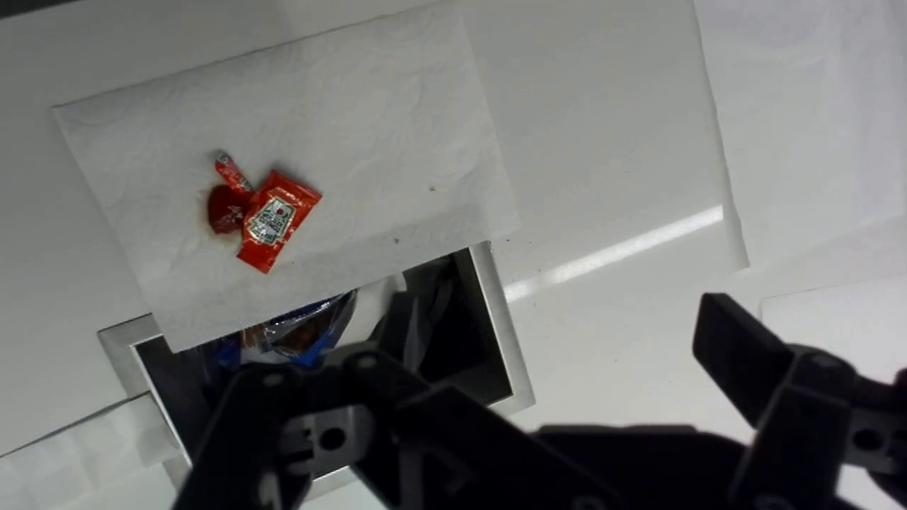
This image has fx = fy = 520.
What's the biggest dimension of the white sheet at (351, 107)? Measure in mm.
Around 276 mm
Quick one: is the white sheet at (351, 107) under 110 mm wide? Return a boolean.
False
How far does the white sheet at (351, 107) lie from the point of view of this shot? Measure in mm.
Around 373 mm
